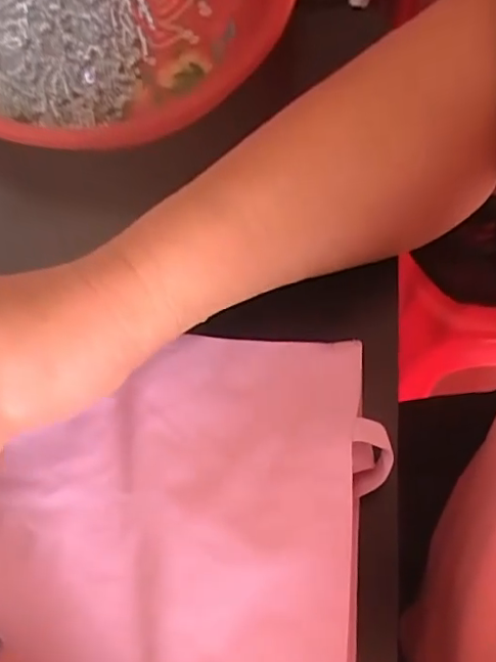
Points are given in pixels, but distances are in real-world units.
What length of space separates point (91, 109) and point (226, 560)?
0.899 ft

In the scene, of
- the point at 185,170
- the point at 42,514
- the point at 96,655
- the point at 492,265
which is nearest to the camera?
the point at 96,655

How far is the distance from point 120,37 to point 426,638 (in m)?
0.411

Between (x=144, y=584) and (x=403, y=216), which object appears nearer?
(x=144, y=584)

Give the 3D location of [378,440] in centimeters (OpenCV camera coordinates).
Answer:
(5.9, 5.0, 25.7)

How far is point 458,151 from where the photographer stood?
30.0 centimetres

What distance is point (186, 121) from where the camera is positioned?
38.0 centimetres

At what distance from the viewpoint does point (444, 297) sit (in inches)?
25.57

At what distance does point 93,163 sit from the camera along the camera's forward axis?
38.0cm

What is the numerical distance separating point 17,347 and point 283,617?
14.8 cm

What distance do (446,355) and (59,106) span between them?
0.457m

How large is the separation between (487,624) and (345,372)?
14.3 cm

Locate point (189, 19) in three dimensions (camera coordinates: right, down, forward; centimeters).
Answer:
(-3.3, -17.6, 42.2)

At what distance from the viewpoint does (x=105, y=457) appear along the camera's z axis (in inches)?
11.47

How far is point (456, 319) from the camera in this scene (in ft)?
2.122

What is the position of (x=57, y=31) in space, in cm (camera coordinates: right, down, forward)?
(-10.9, -16.3, 41.1)

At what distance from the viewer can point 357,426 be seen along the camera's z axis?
0.266 meters

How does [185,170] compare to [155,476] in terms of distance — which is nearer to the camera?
[155,476]

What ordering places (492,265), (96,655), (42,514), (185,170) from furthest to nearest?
(492,265)
(185,170)
(42,514)
(96,655)

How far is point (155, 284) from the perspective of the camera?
249mm

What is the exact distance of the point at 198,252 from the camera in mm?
259

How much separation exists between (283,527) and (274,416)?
0.058 metres

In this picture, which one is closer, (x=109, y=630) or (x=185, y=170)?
(x=109, y=630)
